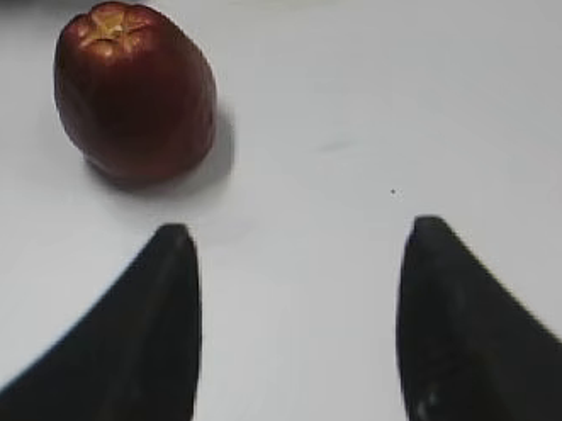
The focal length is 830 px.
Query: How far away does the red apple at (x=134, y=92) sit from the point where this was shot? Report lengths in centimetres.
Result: 31.7 centimetres
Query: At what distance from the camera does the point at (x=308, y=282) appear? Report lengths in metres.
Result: 0.337 metres
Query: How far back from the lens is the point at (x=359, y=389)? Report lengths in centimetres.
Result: 31.4 centimetres
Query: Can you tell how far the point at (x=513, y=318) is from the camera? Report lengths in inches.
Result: 3.7 inches
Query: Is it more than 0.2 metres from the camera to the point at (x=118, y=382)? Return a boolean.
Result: false
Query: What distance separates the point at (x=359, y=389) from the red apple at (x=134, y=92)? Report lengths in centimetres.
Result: 13.9 centimetres
